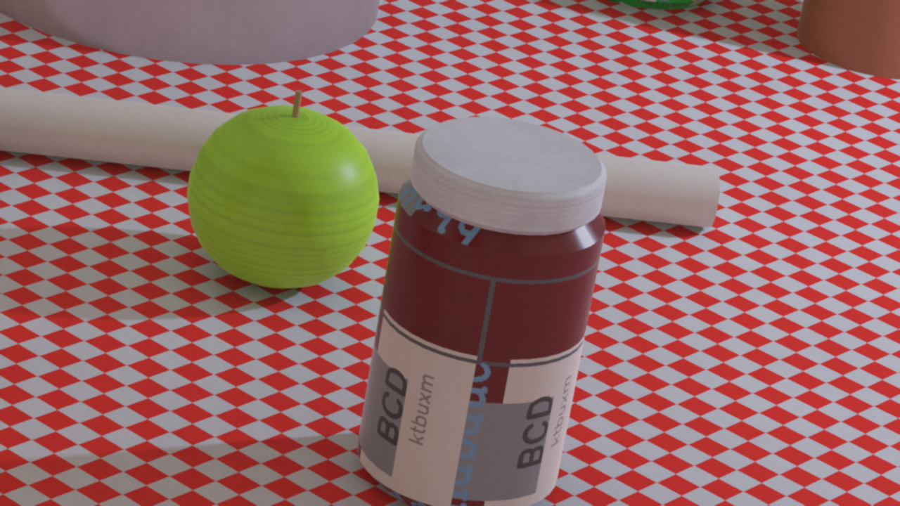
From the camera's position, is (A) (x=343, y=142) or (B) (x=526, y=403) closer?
(B) (x=526, y=403)

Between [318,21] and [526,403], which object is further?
[318,21]

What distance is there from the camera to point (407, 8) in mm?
1540

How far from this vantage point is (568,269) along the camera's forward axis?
1.076m

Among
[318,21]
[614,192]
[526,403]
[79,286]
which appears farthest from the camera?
[318,21]

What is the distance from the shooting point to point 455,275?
3.515ft

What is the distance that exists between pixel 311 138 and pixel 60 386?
139mm

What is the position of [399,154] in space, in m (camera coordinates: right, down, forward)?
(-0.020, -0.039, 1.329)

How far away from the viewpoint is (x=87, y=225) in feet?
4.177

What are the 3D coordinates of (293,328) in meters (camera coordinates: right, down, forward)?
(-0.057, 0.028, 1.221)

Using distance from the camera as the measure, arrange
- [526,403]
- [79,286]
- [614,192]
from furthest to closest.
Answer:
[614,192]
[79,286]
[526,403]

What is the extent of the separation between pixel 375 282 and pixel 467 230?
0.665 ft

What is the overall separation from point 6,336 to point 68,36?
0.941 feet

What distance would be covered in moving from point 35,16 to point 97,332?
28.7 centimetres

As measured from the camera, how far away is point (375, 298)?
1255mm

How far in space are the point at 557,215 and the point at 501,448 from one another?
8.3 centimetres

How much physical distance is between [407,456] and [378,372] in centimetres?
3.0

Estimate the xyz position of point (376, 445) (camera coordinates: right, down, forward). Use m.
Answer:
(-0.024, 0.064, 1.112)

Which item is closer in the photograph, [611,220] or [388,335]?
[388,335]

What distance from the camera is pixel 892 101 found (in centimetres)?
152.9

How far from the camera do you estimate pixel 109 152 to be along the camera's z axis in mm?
1316

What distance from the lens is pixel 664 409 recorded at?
1209 mm

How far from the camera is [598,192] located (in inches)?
42.46
